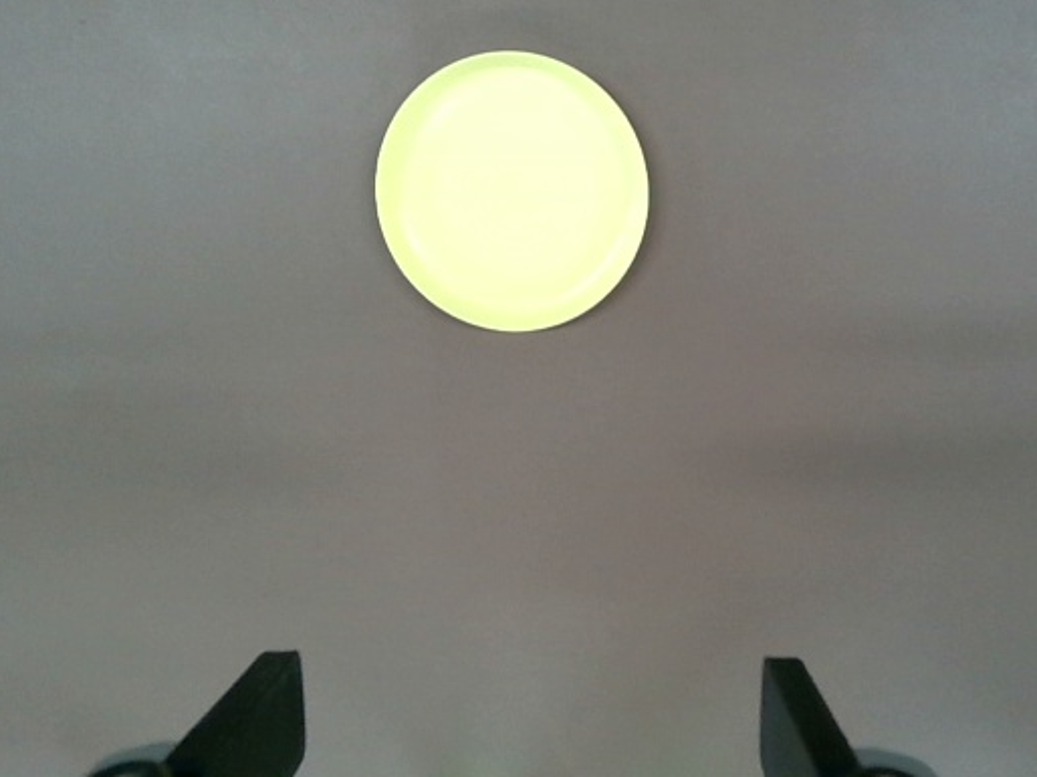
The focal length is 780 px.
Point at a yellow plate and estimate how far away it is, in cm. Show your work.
Location: (513, 188)
Edge pixels: (511, 51), (511, 329)
Span in the image = 329 − 51 = 278 px
Physical span ≈ 18.6 cm
Depth = focal length × physical span / span in the image = 780 × 18.6 / 278 = 52.2 cm
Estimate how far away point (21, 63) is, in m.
0.524
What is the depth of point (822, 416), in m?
0.587
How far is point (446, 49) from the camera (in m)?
0.519
